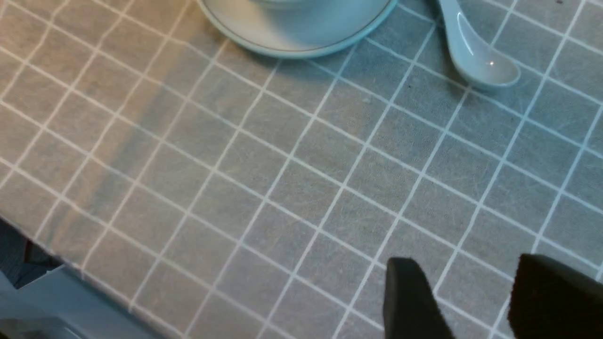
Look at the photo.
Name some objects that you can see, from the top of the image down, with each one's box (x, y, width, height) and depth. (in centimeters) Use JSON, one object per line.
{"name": "white ceramic spoon", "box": [439, 0, 82, 90], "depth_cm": 34.0}
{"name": "light blue plate", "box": [197, 0, 200, 59], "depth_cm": 34.3}

